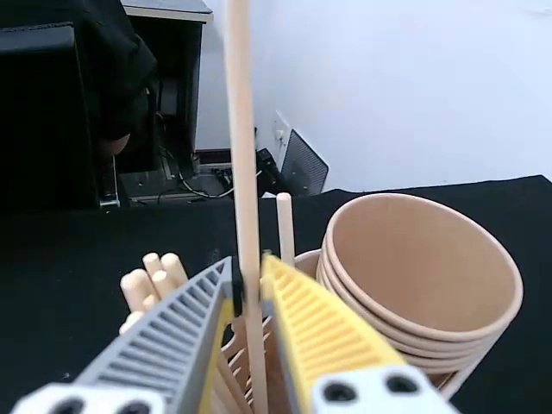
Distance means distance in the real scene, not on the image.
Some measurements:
* **the point at <166, 336> ↔ the point at <400, 43> distance:** 99 centimeters
* **the point at <369, 393> ↔ the point at <501, 163> distance:** 81 centimeters
* **the point at <299, 57> ↔ the point at <184, 304> distance:** 134 centimeters
